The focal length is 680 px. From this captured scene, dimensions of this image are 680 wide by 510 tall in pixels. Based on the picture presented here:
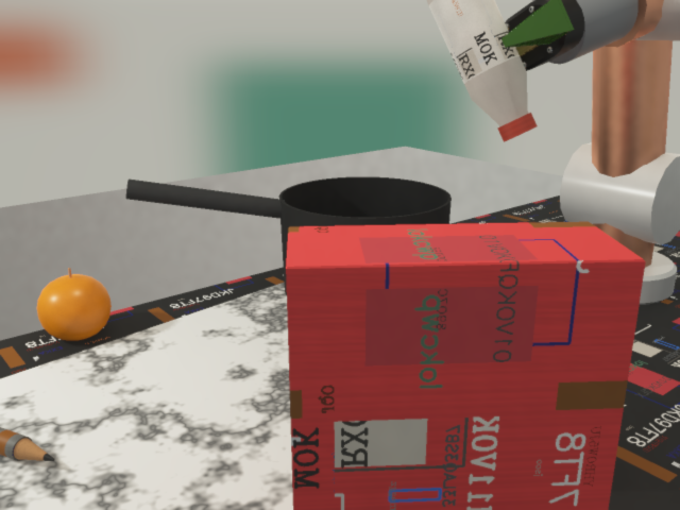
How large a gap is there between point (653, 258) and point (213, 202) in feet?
1.735

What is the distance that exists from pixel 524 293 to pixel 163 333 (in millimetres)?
493

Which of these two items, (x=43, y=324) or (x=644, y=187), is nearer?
(x=43, y=324)

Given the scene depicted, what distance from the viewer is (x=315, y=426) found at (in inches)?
12.25

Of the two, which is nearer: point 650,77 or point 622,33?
point 622,33

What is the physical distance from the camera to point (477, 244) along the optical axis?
1.029 ft

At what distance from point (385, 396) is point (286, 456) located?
0.223 meters

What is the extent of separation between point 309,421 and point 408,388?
48 millimetres

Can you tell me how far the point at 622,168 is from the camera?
29.47 inches

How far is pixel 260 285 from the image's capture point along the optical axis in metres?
0.837

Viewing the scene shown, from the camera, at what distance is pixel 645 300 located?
77.0cm

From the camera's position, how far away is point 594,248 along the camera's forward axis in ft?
1.013

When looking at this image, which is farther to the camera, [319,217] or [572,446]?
[319,217]

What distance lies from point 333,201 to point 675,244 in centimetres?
50.9

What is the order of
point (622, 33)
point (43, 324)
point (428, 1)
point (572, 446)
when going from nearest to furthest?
point (572, 446) → point (428, 1) → point (622, 33) → point (43, 324)

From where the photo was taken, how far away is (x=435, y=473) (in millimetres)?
323

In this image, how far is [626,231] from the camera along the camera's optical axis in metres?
0.769

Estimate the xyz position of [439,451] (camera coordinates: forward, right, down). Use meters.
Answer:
(0.319, 0.047, 0.092)

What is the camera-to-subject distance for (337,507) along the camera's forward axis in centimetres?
32.6

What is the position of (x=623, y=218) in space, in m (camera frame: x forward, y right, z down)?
(0.757, 0.316, -0.041)

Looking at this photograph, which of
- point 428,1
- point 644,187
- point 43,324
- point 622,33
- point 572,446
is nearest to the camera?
point 572,446

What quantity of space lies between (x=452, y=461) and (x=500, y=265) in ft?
0.327

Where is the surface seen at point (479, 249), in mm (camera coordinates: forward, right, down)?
(308, 63, -3)
